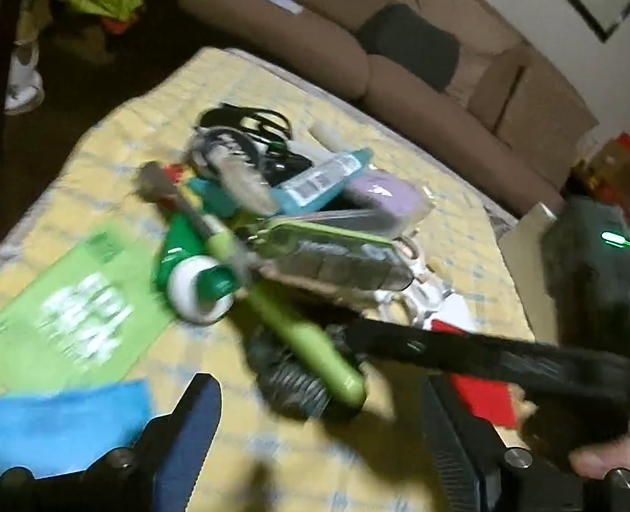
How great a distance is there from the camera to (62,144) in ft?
2.531

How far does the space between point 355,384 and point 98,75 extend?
1265 millimetres

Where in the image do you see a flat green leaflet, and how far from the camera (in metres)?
(71, 318), 0.162 metres

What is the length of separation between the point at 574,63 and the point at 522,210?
1.131 metres

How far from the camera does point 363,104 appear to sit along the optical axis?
1054 millimetres

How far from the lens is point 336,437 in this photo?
0.203m

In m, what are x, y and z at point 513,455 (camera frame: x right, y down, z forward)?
(0.044, 0.043, 0.069)

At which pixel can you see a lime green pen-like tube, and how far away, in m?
[303,336], 0.198 m

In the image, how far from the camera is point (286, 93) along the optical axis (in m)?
0.498

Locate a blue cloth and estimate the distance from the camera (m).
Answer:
[21, 437], 0.114 m

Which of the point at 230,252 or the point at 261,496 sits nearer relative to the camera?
the point at 261,496

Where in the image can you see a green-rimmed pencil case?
(340,255)

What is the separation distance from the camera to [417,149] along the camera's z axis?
25.75 inches

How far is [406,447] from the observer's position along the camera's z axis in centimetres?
22.3

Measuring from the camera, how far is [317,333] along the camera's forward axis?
200mm

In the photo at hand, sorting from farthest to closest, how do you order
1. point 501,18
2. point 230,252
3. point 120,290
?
1. point 501,18
2. point 230,252
3. point 120,290

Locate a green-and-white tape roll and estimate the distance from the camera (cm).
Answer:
(200,287), 19.1 cm

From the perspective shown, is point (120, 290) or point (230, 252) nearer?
point (120, 290)

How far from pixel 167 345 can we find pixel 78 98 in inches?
41.43

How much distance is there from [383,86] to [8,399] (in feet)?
3.741

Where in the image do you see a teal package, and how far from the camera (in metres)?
(322,180), 0.318 metres

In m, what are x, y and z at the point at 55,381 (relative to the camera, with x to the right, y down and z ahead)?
(-0.118, 0.055, 0.140)

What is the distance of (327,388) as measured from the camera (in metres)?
0.190
